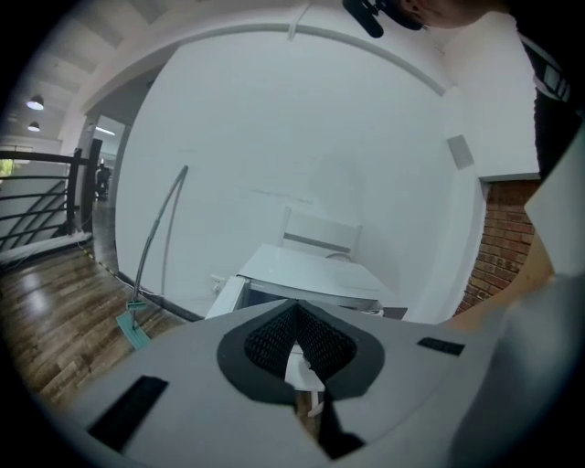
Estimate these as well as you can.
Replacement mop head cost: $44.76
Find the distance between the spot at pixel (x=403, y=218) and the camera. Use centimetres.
~60.7 cm.
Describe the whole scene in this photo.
A wide fisheye view shows a room with a large white wall and a white piece of furniture or equipment standing against it. On the left a mop leans on the wall above a wooden floor, near a dark railing, while on the right there is a patch of brick and part of a person at the top edge. Grey and black gripper parts fill the bottom of the view.
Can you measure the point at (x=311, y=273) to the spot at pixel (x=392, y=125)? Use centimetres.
~85.1 cm.
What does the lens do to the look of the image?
The fisheye lens bends straight lines into curves and leaves the corners black.
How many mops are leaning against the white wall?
One mop
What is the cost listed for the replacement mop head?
$44.76
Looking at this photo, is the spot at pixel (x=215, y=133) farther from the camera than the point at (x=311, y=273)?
Yes.
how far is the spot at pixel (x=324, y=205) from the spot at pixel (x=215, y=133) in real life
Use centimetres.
~63.0 cm.
